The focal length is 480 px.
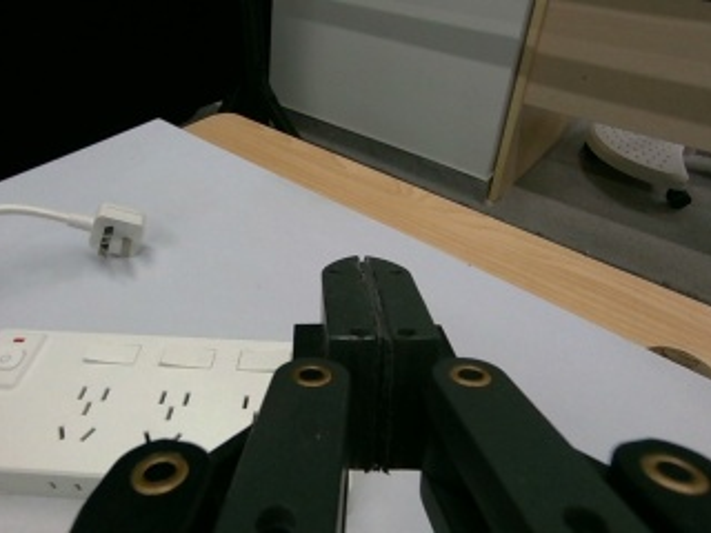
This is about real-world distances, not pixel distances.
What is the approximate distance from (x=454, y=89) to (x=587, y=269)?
1.13 m

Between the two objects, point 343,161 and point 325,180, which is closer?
point 325,180

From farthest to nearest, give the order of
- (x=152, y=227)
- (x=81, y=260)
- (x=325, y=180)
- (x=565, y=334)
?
(x=325, y=180), (x=152, y=227), (x=81, y=260), (x=565, y=334)

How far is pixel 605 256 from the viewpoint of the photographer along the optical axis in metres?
1.37

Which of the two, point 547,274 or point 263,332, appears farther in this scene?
point 547,274

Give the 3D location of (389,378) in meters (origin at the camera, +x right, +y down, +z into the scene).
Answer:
(0.005, 0.018, 0.079)

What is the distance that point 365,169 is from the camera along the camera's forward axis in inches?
20.23

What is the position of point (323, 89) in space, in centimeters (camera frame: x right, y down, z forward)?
(-11.4, -61.8, 168.1)

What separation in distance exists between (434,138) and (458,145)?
3.22 inches

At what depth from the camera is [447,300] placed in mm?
343

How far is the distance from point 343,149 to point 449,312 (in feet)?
4.69

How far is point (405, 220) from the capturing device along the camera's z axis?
1.465ft

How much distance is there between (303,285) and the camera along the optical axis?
34.9 centimetres

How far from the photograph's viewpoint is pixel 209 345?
0.27 m

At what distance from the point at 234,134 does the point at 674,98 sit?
42.25 inches

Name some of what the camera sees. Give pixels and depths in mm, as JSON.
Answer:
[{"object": "strip", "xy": [92, 409], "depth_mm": 238}]

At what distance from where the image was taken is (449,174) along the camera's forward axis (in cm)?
156.1

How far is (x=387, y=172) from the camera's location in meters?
1.59
